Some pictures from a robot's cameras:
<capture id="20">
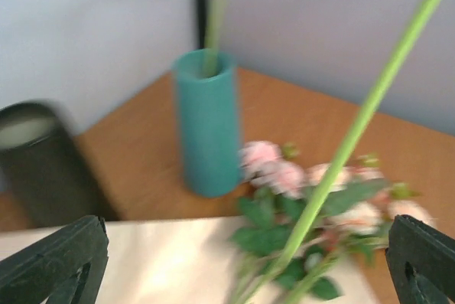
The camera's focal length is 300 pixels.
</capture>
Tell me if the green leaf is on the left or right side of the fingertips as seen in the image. right
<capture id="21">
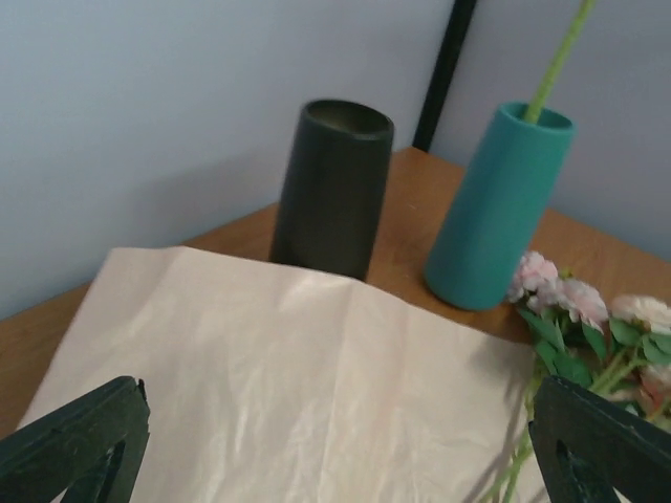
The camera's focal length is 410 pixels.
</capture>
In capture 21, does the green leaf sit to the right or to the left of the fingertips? right
